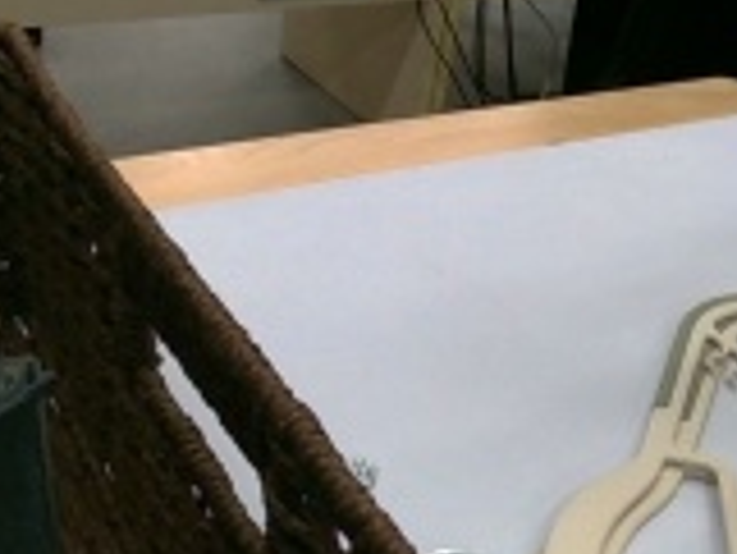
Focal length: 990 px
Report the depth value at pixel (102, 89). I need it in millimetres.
2064 millimetres
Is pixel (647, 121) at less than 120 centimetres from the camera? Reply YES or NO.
YES
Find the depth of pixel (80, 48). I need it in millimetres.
2234 millimetres
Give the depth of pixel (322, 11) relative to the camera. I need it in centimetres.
212.9 centimetres
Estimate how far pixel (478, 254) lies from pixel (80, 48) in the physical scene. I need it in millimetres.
1937 millimetres
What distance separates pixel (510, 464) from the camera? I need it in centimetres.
36.6 centimetres
